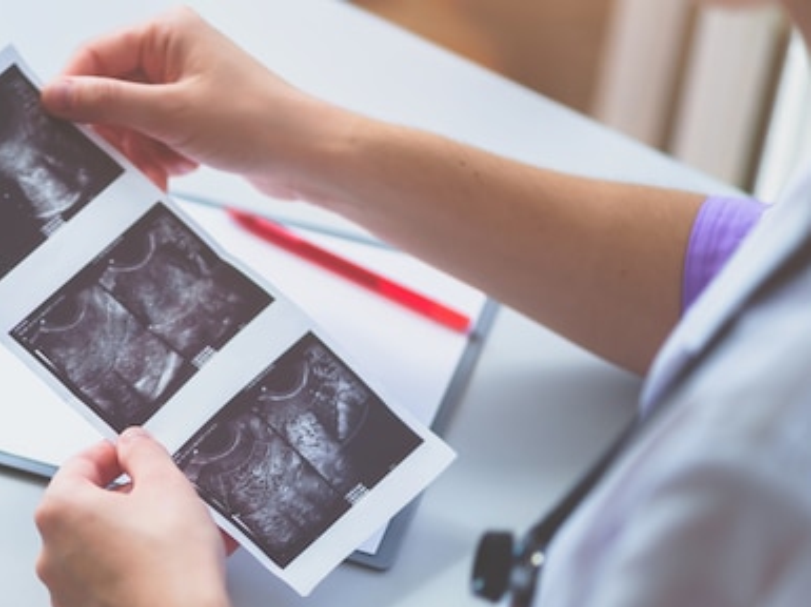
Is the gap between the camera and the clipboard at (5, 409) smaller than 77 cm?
No.
